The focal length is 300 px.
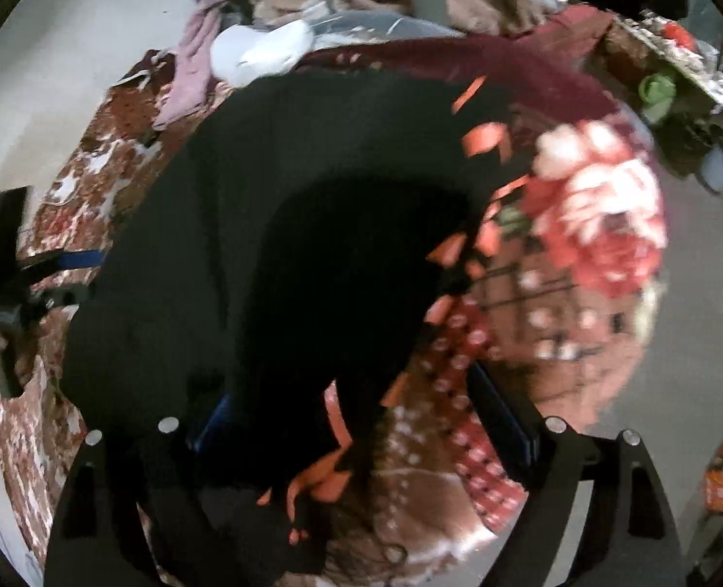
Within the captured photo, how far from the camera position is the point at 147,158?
0.510 meters

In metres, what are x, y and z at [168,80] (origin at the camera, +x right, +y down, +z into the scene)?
(-0.571, -0.618, 0.566)

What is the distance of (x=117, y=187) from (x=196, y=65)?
0.370m

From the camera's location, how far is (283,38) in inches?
14.93

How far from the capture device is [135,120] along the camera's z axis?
0.573 meters

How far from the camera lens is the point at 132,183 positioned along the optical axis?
1.601 ft

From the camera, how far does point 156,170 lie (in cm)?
46.5

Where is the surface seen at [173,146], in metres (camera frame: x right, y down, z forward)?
(-0.400, -0.309, 0.483)

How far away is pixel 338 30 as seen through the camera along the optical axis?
1.260ft

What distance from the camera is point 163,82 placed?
57.0 centimetres

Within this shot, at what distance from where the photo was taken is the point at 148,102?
578 mm
